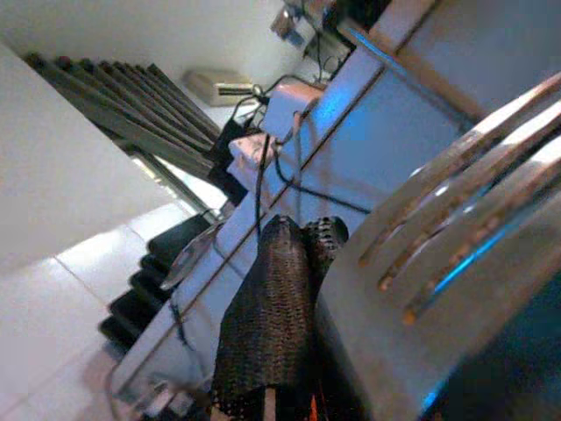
depth at the metal spatula at 456,227:
2.6 inches
viewer distance to the spot at 337,234:
3.3 inches
the metal spatula at 456,227 / the spot at 163,352 distance:
30.4 inches
the spot at 163,352 depth (from camera):
28.5 inches
range to the spot at 188,296:
24.5 inches
the spot at 499,215 vs the spot at 408,100 closest:
the spot at 499,215
